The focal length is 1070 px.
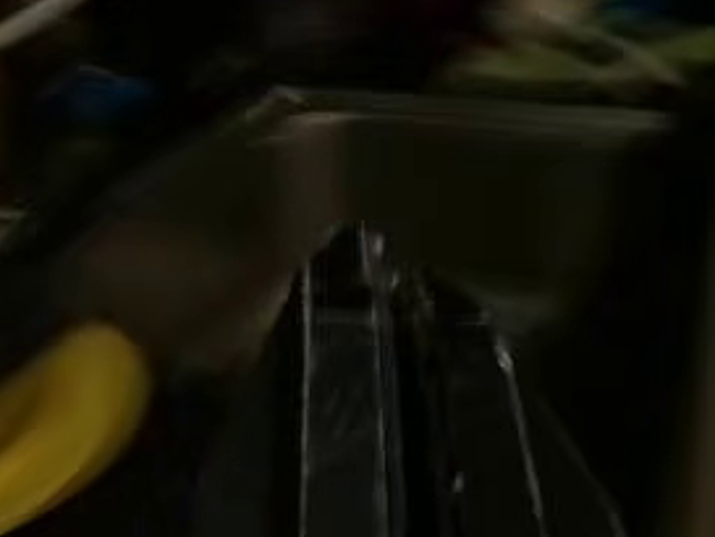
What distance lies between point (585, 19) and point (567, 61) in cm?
9.7

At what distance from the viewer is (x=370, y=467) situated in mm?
78

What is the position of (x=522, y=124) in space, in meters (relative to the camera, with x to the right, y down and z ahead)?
(0.147, -0.132, 0.969)

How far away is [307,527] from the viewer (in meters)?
0.074

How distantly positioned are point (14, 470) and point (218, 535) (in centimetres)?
43.0

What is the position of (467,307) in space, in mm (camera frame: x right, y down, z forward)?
(9, 3, 93)

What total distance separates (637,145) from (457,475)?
0.889 m

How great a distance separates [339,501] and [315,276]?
2.5cm

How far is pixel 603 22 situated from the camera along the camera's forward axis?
1.148 meters

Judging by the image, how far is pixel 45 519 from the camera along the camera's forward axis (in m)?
0.463

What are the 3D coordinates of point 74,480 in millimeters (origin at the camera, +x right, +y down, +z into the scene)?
(-124, 91, 474)

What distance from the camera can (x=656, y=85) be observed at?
1031mm

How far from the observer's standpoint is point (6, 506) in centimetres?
45.5

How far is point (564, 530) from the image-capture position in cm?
7.5

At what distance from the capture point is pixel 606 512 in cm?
7.7

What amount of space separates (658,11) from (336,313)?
1.160m

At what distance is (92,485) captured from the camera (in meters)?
0.481

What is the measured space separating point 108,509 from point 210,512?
0.412 meters
